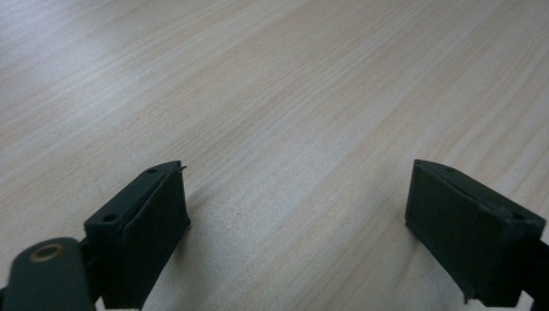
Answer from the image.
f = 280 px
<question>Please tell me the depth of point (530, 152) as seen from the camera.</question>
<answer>119 millimeters</answer>
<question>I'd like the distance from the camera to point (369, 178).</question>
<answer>112 millimeters</answer>
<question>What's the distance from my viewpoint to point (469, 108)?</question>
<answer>130 millimeters</answer>
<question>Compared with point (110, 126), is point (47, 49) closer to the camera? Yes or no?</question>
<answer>no</answer>
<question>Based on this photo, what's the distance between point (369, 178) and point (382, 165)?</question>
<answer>9 millimeters</answer>
